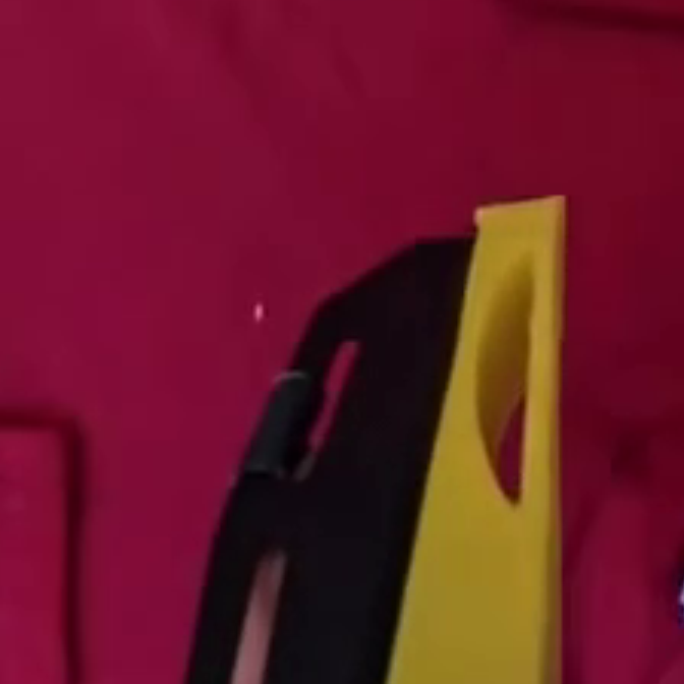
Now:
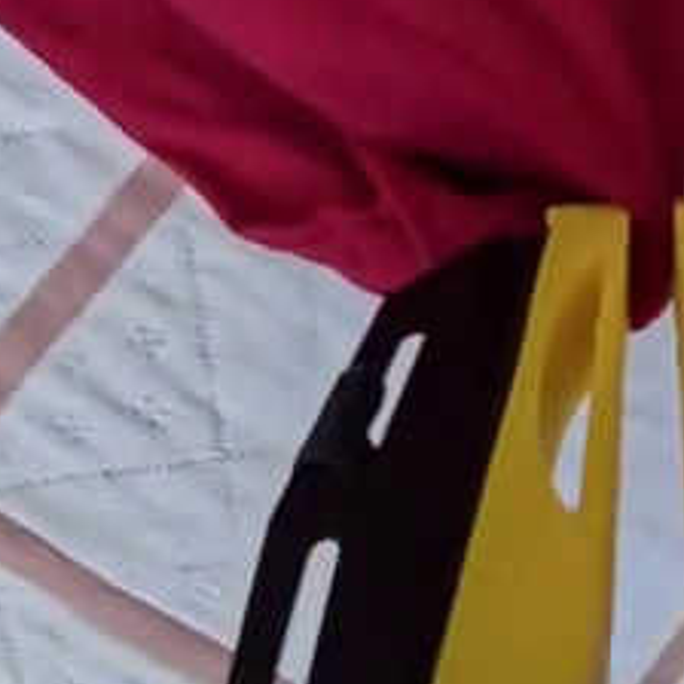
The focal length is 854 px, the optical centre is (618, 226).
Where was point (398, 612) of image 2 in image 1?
on the gripper
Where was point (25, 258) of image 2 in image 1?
out of view
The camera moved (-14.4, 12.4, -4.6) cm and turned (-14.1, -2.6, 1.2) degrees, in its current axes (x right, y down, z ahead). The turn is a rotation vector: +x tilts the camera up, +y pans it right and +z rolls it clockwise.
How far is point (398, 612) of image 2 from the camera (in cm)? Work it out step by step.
Match in image 1: it moves with the camera, so can't triangulate
Depth by eye ≈ 7.0 cm
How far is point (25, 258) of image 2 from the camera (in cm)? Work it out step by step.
Match in image 1: out of view, so can't triangulate
Depth by eye ≈ 16.8 cm
